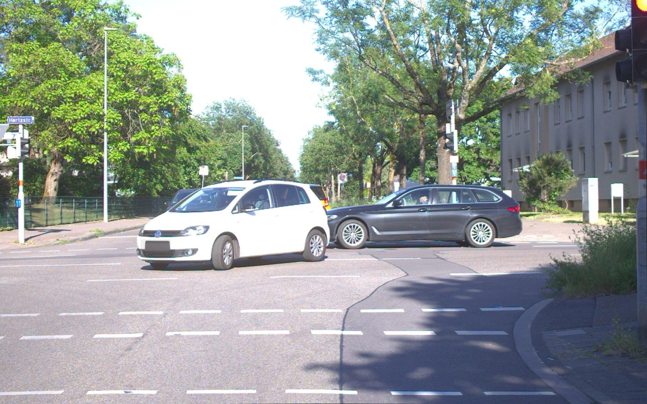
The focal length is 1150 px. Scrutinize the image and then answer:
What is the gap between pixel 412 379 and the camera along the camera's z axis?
8912 mm

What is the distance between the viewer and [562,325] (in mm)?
12032

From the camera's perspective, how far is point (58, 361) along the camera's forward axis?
9858 millimetres

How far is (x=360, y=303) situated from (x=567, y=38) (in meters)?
29.3

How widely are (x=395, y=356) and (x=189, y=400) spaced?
259 centimetres

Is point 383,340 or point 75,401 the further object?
point 383,340

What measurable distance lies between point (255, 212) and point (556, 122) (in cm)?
4401

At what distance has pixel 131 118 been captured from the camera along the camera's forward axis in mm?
51719

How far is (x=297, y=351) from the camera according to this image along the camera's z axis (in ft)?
33.6

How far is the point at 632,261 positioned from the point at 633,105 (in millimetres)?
38394

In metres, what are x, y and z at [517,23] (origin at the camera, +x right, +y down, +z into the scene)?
(5.84, -5.19, 34.45)

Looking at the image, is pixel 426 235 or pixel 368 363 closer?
pixel 368 363

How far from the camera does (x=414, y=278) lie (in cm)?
1824

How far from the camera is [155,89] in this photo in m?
52.9

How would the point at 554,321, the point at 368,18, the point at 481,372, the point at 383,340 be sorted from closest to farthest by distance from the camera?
1. the point at 481,372
2. the point at 383,340
3. the point at 554,321
4. the point at 368,18

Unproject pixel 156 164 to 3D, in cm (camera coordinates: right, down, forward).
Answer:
(-920, -188, 6437)

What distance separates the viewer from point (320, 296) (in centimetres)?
1515

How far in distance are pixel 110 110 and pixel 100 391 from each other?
144ft

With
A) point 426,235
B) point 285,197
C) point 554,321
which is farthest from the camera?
point 426,235

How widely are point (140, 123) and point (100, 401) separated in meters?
49.5

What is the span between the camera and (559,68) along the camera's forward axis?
135ft

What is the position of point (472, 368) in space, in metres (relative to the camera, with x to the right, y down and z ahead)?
(1.24, 1.39, 9.49)
